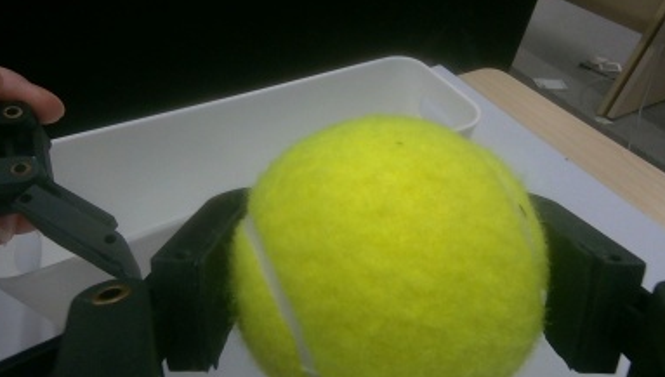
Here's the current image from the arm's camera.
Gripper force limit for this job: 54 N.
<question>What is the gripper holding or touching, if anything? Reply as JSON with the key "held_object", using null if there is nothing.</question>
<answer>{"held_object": "tennis ball"}</answer>
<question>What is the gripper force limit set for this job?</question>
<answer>54 N</answer>
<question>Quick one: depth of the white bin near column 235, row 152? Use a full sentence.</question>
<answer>In this image, the depth of the white bin near column 235, row 152 is roughly 27.6 cm.</answer>
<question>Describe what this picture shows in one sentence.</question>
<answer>A gripper with dark jaws holds a yellow-green tennis ball in front of a white plastic bin, with part of a person's hand visible at the left edge.</answer>
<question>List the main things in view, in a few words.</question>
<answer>tennis ball, gripper jaws, white bin, fingers</answer>
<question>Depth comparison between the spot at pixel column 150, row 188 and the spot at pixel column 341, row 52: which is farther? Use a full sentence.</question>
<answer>In terms of distance to the camera, between the spot at pixel column 150, row 188 and the spot at pixel column 341, row 52 the larger belongs to the spot at pixel column 341, row 52.</answer>
